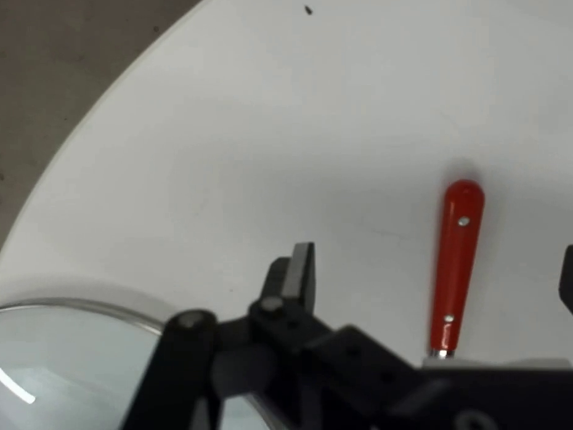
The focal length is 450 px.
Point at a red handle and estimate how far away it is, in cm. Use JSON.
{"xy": [464, 198], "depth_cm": 19.8}
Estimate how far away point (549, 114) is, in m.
0.19
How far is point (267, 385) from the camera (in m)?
0.12
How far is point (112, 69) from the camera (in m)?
0.95
